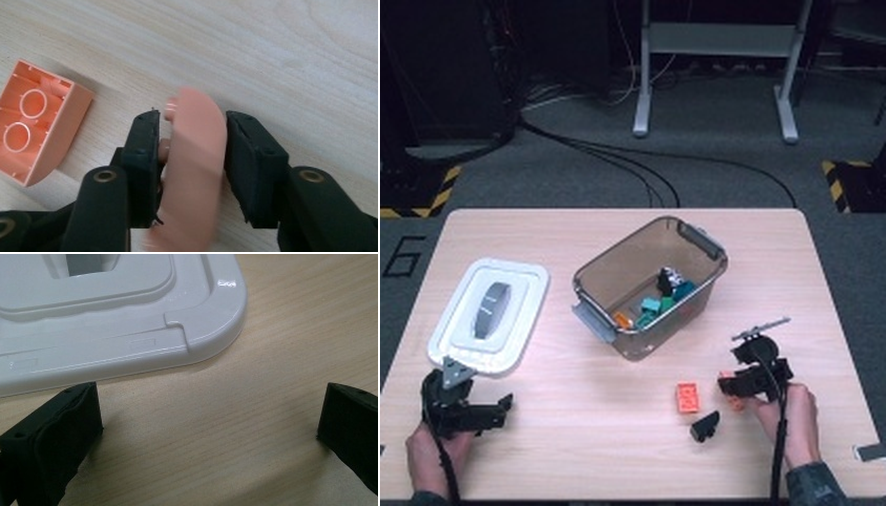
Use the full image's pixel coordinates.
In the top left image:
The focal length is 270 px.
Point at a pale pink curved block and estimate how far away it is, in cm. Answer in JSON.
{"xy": [189, 171], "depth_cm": 8.6}
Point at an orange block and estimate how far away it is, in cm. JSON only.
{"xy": [29, 124], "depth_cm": 11.9}
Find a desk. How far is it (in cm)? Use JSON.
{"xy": [310, 41], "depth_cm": 12.4}
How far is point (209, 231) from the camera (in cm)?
8.2
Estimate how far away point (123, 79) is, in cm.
13.6
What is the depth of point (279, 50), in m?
0.125
